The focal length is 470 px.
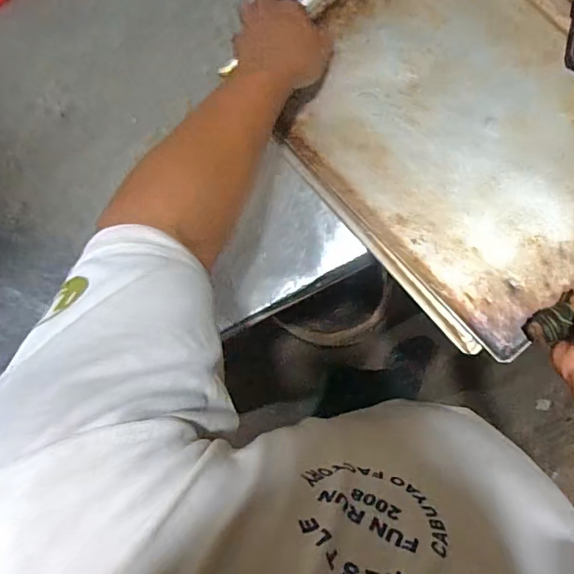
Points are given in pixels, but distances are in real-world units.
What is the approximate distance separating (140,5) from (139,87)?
0.111m

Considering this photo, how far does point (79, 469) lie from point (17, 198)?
0.577m

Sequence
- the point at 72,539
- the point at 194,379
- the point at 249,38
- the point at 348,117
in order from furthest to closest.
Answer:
the point at 348,117
the point at 249,38
the point at 194,379
the point at 72,539

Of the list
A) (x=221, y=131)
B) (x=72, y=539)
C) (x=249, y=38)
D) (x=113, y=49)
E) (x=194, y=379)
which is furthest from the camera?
(x=113, y=49)

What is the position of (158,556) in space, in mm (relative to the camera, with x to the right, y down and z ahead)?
(-38, 83, 151)

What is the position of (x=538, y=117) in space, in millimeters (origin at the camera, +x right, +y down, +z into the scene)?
(284, -191, 487)

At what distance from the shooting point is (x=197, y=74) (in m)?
0.593

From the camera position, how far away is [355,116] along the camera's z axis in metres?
0.541

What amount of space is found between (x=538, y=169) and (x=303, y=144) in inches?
10.60

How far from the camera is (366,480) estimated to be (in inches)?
8.95

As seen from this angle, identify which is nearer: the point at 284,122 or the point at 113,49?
the point at 284,122

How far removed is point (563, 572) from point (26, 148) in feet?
2.336

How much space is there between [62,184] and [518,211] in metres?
0.560

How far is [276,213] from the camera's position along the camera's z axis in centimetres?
56.9

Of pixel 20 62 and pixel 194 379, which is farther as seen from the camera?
pixel 20 62

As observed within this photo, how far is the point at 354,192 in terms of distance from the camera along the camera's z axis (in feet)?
1.732

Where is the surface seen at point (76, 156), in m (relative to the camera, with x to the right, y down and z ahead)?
(-0.258, -0.165, 0.634)

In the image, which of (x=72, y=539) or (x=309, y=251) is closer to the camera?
(x=72, y=539)

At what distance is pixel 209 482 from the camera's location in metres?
0.180

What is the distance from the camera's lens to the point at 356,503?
0.680ft

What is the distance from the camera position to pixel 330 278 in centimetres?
56.4

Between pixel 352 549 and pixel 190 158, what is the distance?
30.8cm

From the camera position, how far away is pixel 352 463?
0.240m
